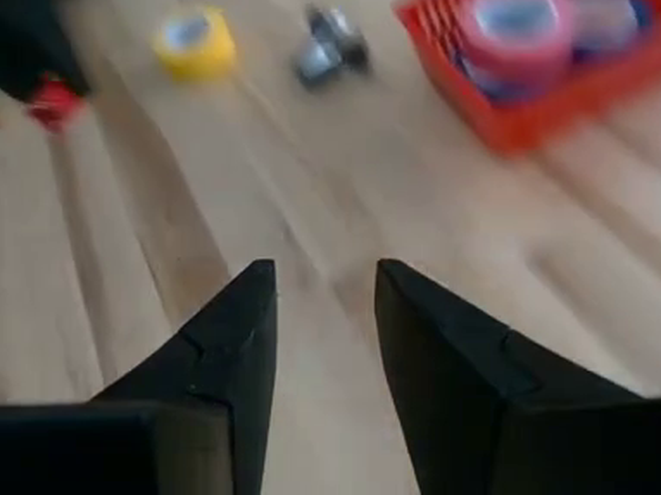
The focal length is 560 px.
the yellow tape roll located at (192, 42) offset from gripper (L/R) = Left by 3.0 in
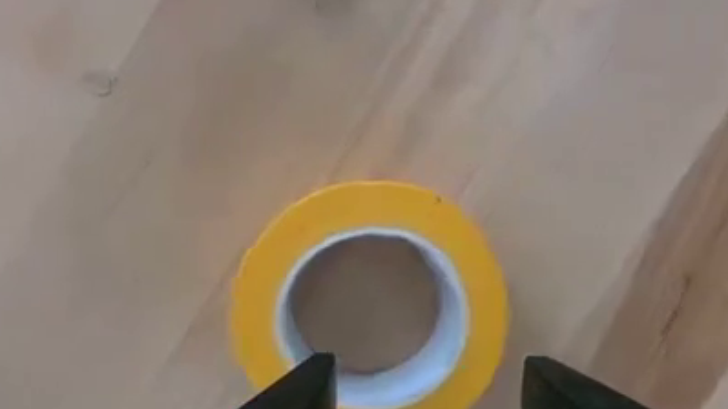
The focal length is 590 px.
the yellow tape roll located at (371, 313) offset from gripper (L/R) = Left by 0.5 in
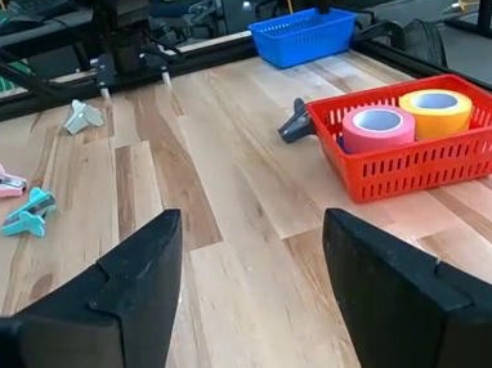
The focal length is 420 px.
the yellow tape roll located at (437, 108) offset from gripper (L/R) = Right by 7.1 in
